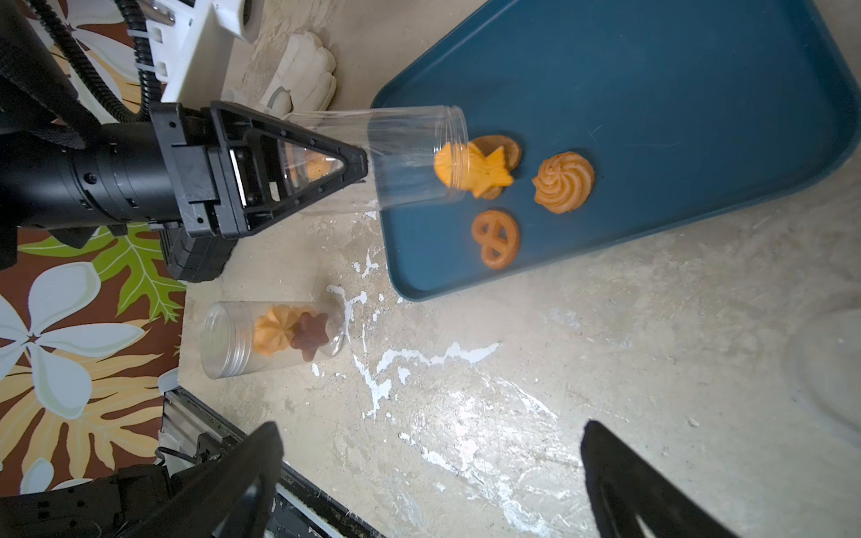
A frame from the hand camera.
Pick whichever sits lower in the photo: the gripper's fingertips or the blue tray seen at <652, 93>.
the gripper's fingertips
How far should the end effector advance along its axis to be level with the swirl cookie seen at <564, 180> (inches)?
6.2
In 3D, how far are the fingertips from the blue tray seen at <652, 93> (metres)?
0.240
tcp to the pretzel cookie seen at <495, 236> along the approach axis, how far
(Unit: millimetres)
172
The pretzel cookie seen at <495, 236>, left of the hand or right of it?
right
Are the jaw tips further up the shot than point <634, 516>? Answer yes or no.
yes
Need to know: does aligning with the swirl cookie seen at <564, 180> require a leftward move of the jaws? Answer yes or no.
no
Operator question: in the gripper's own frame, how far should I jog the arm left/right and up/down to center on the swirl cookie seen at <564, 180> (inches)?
3.7 right and 1.7 up
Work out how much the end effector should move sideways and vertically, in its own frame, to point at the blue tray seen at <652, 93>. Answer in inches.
5.8 right and 3.8 up
